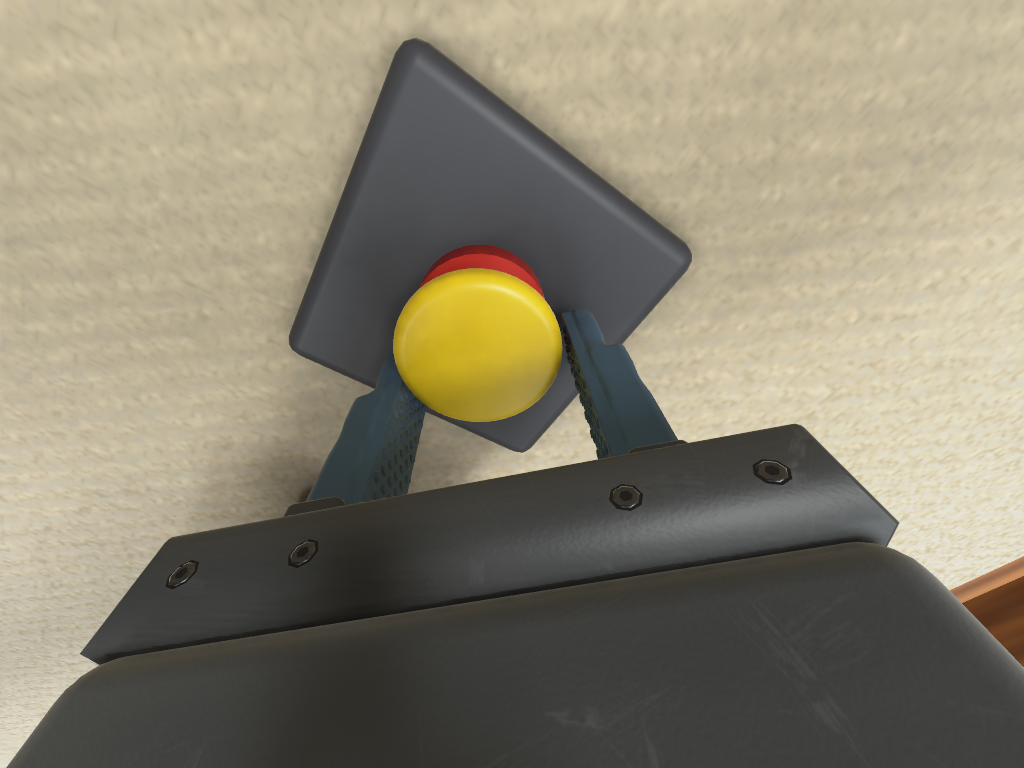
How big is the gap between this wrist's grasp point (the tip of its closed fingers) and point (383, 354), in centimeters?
4.7

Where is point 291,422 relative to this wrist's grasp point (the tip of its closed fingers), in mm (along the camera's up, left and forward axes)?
(-31, 100, 43)

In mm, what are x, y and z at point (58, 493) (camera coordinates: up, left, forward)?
(-59, 244, 216)

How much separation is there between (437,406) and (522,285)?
1.88 inches

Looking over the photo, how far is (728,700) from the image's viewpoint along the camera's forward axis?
0.122 ft

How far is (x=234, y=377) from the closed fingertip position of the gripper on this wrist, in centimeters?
12.1

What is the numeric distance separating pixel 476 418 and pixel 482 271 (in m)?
0.049

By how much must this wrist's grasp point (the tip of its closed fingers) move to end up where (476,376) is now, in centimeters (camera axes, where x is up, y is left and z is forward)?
(-1.0, 0.4, -2.7)

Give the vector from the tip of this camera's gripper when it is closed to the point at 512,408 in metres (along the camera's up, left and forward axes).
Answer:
(-0.020, -0.007, -0.020)

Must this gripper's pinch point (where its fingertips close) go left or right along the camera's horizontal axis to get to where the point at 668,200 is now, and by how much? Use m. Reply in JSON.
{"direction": "right", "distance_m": 0.064}

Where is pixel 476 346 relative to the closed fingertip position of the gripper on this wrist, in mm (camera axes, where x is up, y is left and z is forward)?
(-1, 3, -33)

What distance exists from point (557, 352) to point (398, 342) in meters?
0.047

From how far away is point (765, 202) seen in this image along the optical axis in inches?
5.78

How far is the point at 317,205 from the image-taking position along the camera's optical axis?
0.465 feet

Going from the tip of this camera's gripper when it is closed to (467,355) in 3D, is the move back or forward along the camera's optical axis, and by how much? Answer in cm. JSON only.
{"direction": "back", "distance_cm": 3.2}

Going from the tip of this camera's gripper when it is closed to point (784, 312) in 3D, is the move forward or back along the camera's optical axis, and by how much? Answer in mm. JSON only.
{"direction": "forward", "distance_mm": 20}

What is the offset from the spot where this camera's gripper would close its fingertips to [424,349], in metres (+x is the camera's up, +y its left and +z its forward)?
(-0.002, 0.019, -0.033)

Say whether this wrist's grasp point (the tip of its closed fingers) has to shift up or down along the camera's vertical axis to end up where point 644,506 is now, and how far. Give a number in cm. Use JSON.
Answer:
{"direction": "down", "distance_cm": 3.0}

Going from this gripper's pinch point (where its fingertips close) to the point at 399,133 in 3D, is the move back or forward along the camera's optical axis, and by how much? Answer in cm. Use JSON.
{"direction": "back", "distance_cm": 3.1}

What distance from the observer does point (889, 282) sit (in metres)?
0.166
